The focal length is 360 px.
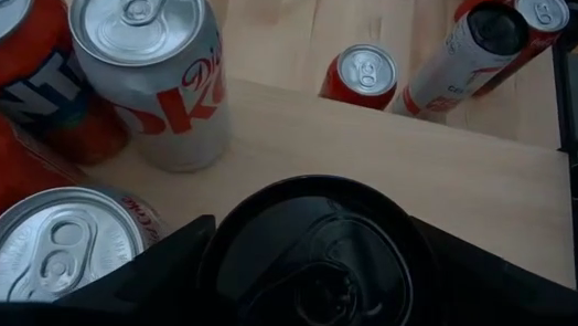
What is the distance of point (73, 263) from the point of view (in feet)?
0.346

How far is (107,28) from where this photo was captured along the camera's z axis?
139 millimetres

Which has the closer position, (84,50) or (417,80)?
(84,50)

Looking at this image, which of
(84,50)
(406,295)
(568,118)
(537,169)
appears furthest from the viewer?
(568,118)

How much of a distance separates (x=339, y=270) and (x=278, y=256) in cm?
1.4

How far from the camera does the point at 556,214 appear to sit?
0.885 feet

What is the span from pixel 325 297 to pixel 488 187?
9.53 inches

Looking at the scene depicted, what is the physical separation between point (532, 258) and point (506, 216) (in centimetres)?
3.3

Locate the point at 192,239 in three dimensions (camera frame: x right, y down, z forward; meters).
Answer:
(-0.023, 0.018, 0.085)

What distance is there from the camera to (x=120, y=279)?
64 mm

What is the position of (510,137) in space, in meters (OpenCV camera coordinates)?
(0.275, -0.031, 0.454)

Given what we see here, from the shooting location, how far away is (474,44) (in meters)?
0.304

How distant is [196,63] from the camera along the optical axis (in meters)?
0.148

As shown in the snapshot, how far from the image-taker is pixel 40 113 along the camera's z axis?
16.5 cm

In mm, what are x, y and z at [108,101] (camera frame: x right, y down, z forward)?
(-80, -27, 155)

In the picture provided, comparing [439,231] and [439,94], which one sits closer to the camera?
[439,231]

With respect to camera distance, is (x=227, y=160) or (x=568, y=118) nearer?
(x=227, y=160)

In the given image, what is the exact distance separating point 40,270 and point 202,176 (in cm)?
14.7

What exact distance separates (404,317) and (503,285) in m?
0.020

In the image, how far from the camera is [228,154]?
257 mm

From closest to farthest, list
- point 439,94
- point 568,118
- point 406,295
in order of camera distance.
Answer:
point 406,295
point 439,94
point 568,118

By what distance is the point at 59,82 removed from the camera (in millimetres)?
159

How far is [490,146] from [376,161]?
9.3 centimetres
